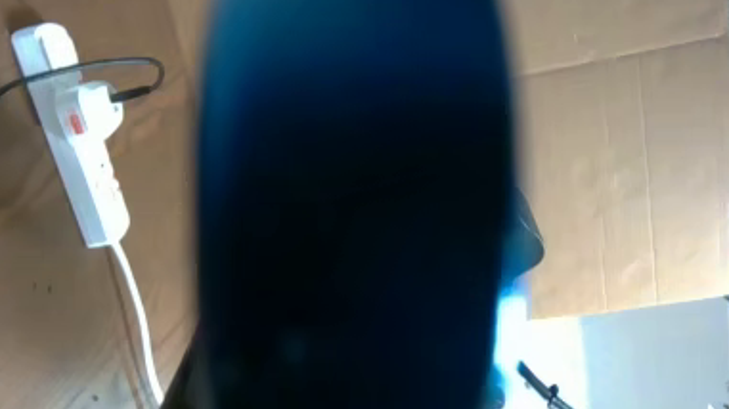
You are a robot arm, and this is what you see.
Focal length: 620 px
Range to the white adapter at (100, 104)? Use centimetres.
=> 52.6cm
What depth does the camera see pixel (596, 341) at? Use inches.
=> 133.2in
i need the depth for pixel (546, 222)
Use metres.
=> 0.957m
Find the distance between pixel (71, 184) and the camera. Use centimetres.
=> 54.6cm
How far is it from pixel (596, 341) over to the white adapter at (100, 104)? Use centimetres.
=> 330.4cm
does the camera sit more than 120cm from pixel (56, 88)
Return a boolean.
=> false
